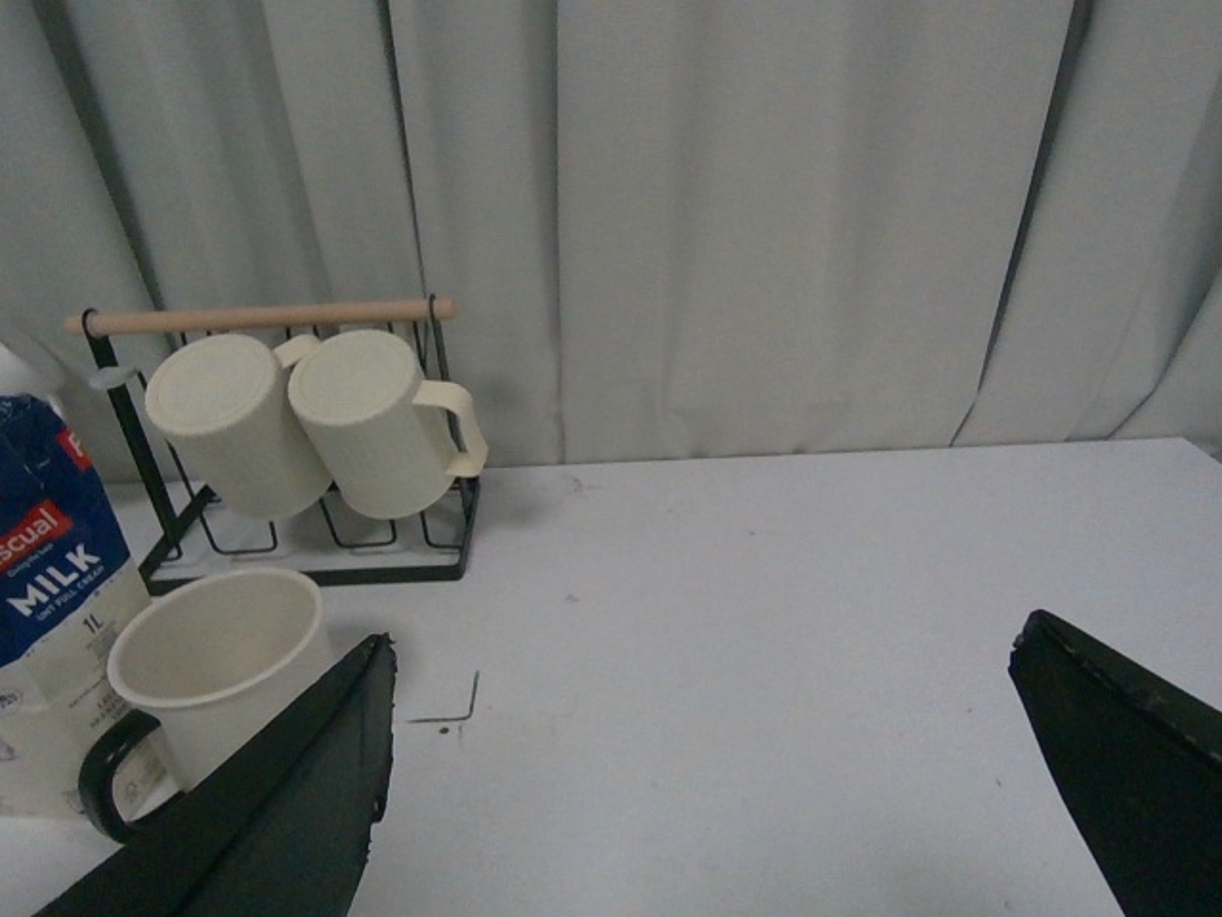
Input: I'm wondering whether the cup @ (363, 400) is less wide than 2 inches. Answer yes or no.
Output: No.
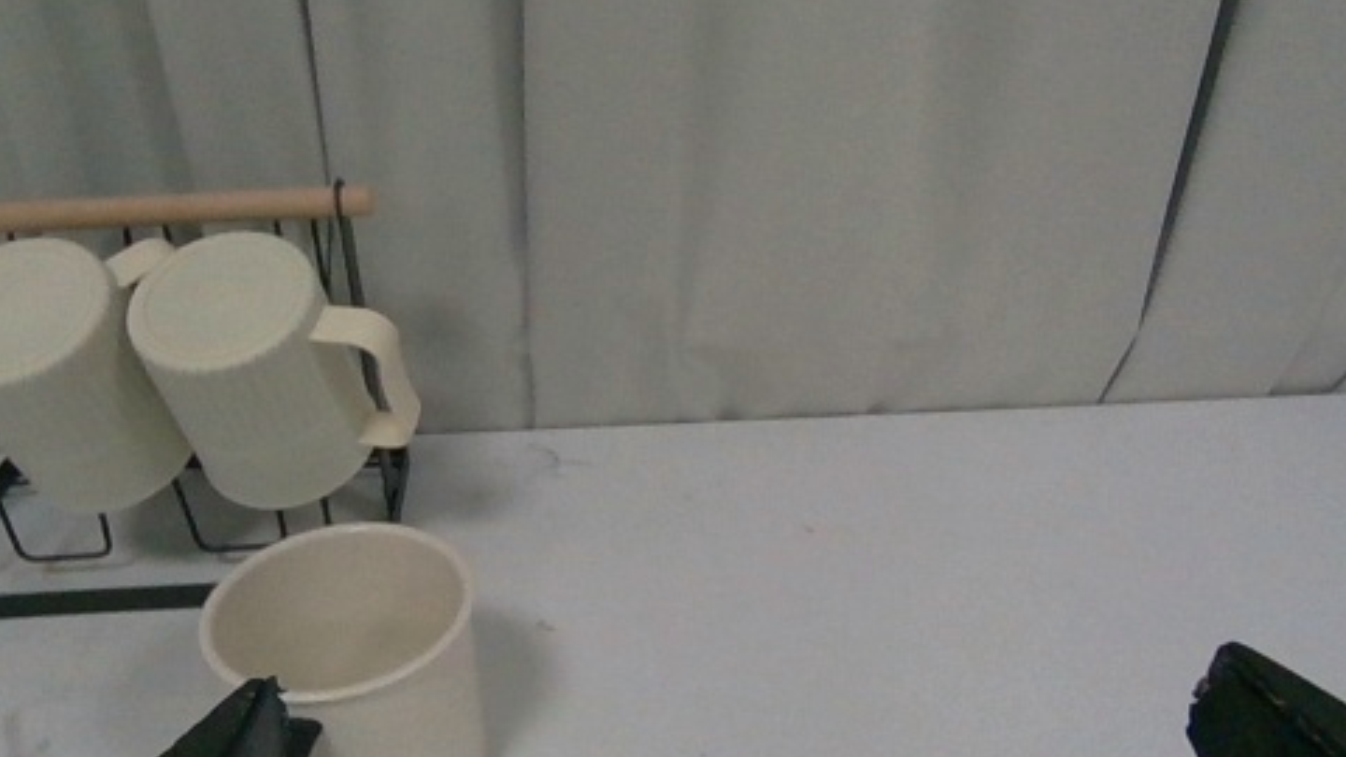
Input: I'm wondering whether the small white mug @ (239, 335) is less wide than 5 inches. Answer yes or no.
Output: Yes.
